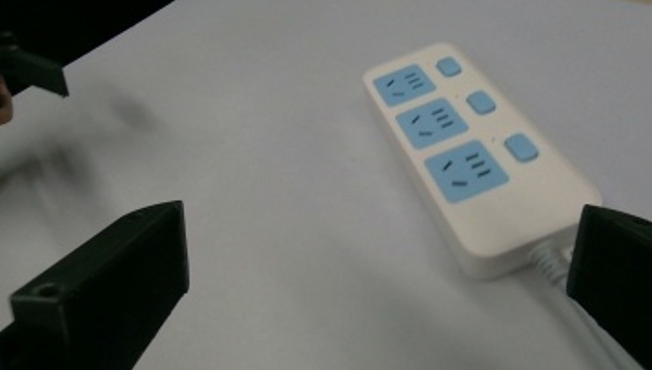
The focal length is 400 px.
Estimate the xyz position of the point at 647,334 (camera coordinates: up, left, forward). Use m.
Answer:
(-0.028, -0.060, 0.072)

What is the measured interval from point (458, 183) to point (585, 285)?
0.123 meters

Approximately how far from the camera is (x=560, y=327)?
17.8cm

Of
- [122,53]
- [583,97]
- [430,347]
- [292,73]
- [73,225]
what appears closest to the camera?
[430,347]

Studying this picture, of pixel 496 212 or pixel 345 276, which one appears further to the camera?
pixel 345 276

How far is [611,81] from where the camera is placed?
0.256 m

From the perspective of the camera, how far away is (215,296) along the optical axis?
0.239 metres

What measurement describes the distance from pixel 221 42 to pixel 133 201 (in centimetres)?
20.4

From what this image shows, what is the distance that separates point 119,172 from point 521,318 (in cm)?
31.7

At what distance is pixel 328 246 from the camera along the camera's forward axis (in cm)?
23.8

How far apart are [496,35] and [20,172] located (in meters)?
0.443

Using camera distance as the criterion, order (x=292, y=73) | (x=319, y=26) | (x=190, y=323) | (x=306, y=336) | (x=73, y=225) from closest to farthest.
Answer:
1. (x=306, y=336)
2. (x=190, y=323)
3. (x=73, y=225)
4. (x=292, y=73)
5. (x=319, y=26)

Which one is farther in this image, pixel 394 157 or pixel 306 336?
pixel 394 157

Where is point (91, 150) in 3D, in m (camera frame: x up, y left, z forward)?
(0.032, 0.215, 0.369)

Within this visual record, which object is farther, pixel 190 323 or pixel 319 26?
pixel 319 26

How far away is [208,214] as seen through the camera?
28.1 centimetres

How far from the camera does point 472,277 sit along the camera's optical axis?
0.202m

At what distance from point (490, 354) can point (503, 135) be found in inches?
4.49

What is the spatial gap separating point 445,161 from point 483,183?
0.97 inches

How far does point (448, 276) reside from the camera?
207 millimetres

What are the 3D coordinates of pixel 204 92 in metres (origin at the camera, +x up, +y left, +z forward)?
(0.088, 0.114, 0.376)

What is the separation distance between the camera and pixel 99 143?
0.373 metres

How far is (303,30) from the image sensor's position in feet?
1.303
